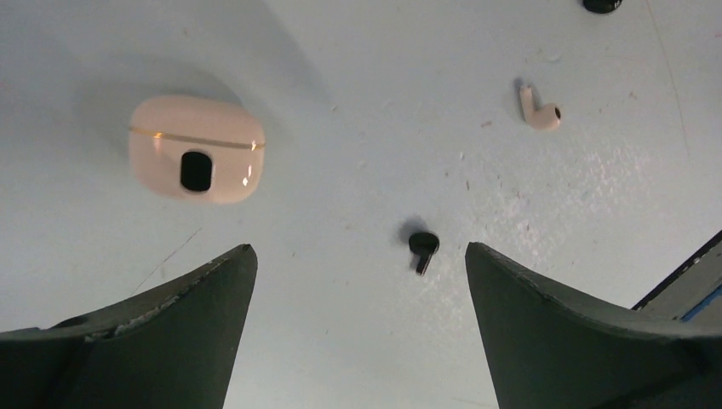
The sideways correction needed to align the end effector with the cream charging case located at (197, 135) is 6.7 centimetres left.
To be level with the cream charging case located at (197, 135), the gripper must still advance 3.8 centimetres.
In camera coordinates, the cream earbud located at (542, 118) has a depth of 21.2 centimetres.
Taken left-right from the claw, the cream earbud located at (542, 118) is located 10.6 centimetres right.
